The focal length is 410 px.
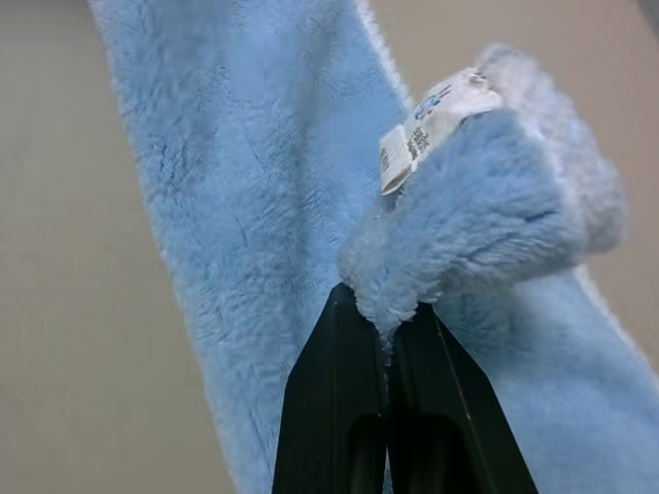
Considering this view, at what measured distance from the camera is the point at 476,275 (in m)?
0.065

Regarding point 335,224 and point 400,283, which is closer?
point 400,283

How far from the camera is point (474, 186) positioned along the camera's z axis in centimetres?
6.3

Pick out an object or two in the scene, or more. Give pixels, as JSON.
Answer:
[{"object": "white label", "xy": [439, 120]}]

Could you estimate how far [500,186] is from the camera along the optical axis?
2.38 inches

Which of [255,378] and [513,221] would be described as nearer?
[513,221]

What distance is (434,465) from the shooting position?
0.200 ft

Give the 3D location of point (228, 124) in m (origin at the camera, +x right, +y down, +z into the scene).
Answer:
(-0.023, -0.030, 0.098)

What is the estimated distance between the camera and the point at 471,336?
99 millimetres

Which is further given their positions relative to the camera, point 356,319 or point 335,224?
point 335,224

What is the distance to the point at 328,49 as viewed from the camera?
0.399 ft

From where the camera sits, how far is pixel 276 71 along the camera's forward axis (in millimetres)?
109

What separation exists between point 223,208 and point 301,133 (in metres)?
0.033

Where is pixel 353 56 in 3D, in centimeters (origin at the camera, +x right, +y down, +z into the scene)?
(0.9, -6.0, 12.8)

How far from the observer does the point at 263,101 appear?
0.104 m

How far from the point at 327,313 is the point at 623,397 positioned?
0.091 meters

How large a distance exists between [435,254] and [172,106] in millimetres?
68

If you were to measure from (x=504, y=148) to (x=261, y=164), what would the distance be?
0.056m
